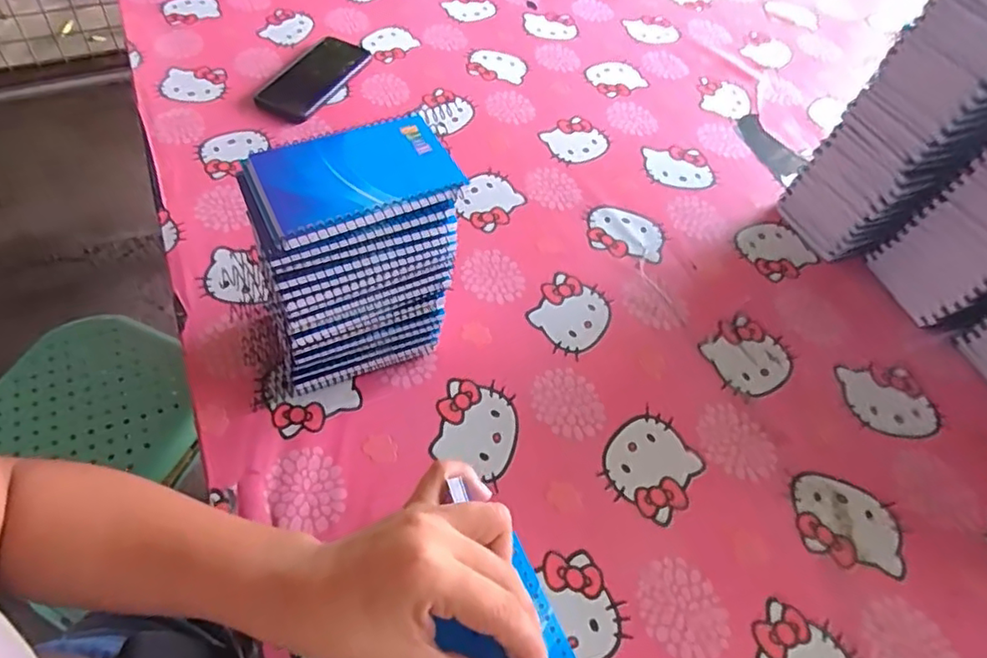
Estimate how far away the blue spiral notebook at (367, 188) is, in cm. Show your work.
Edges: (248, 204), (450, 155)
Real span ≈ 14.2 cm
Span in pixels = sqrt((450 - 248)^2 + (204 - 155)^2) = 208 px
Focal length ≈ 600 px
Distance from the camera = focal length * real span / span in pixels = 600 * 14.2 / 208 = 41.0 cm
